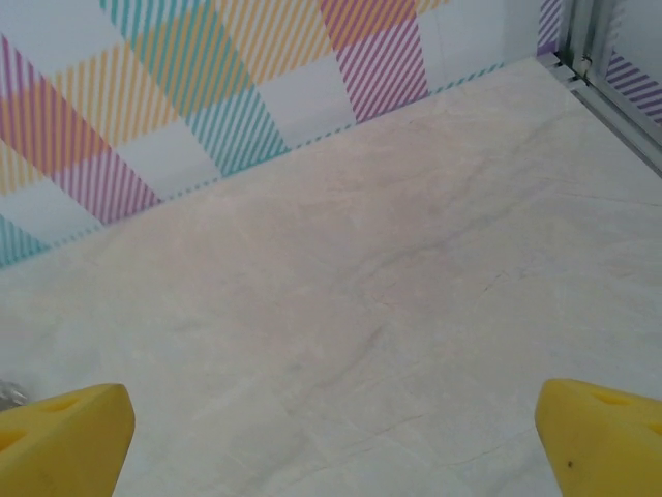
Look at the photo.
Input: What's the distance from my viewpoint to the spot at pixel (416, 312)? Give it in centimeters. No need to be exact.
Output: 31
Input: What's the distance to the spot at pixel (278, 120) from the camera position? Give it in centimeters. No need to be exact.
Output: 46
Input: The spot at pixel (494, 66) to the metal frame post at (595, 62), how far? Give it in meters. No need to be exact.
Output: 0.10
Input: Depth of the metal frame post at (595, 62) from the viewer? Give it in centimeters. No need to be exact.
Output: 43
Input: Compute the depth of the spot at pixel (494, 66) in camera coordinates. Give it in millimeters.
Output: 456
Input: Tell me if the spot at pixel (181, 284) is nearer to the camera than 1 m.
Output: Yes.
